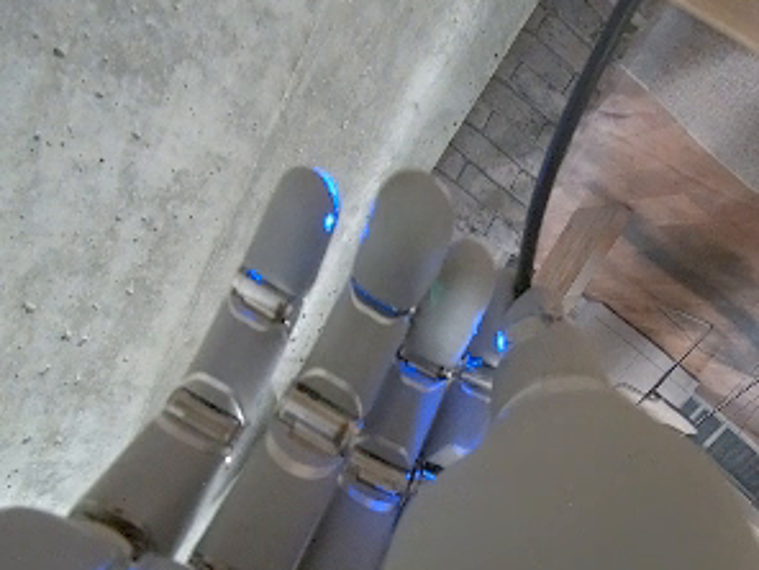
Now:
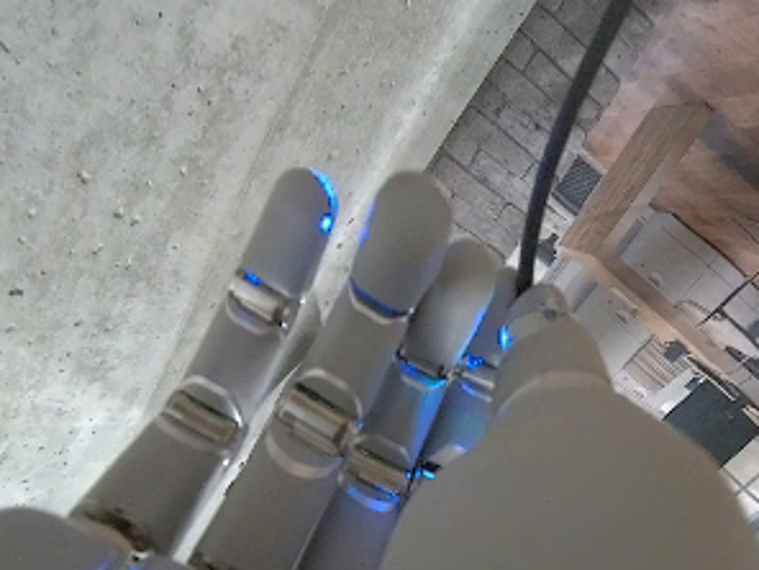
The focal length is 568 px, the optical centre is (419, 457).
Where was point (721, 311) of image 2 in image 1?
[655, 393]
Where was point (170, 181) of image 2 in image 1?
[117, 301]
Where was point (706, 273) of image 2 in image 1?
[638, 358]
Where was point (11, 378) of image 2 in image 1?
out of view
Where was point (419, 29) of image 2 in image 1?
[357, 146]
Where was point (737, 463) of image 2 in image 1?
hidden
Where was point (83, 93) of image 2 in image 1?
[27, 234]
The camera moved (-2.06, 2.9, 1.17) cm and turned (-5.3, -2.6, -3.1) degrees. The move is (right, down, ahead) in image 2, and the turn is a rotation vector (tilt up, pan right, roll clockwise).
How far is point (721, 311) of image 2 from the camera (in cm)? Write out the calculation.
In image 1: (655, 393)
Lens distortion: small, but non-square pixels can throw off triangulation
Depth by eye ≈ 52.8 cm
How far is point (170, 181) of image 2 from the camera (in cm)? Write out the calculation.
In image 1: (117, 301)
Lens distortion: small, but non-square pixels can throw off triangulation
Depth by eye ≈ 45.0 cm
